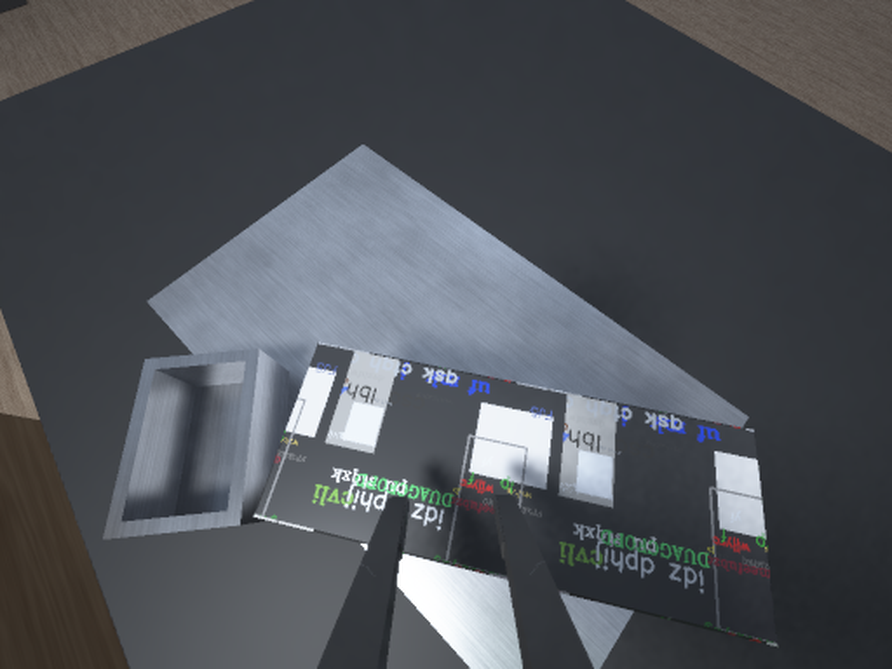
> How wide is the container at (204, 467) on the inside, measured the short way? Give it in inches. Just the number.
1.9
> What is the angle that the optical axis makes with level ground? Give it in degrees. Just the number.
67
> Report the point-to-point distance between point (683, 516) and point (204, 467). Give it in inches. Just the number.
9.2
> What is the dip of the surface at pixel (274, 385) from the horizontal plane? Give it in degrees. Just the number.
90
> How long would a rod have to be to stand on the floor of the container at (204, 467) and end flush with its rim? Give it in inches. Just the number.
1.4
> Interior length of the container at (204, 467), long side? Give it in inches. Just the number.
2.9
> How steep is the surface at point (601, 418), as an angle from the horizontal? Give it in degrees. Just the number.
0
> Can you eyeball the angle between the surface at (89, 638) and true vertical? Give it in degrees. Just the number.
0
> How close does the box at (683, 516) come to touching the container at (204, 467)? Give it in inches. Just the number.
1.2
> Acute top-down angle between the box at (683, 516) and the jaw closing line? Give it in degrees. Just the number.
13
